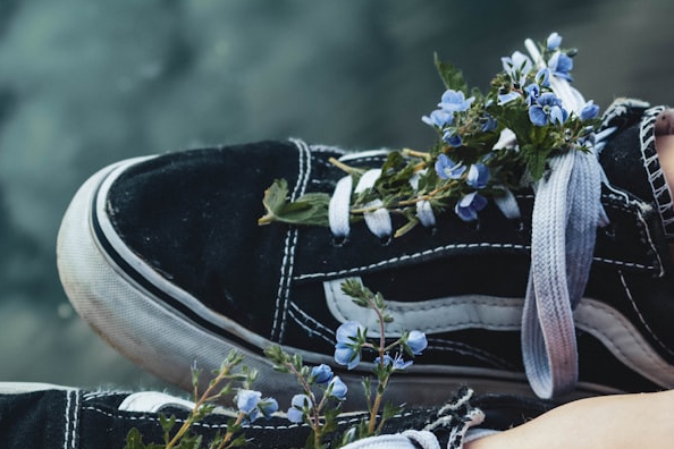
* **measured depth of the spot at (174, 331):** 43.9 cm
* **range to the white shoelace near (547, 247):** 39.3 cm
* **Euclidean distance the spot at (148, 223) to the white shoelace near (547, 247):** 13.4 cm
* **camera range to the spot at (143, 325):** 44.1 cm
* **the spot at (148, 223)/the spot at (82, 363) farther from lens:** The spot at (82, 363)
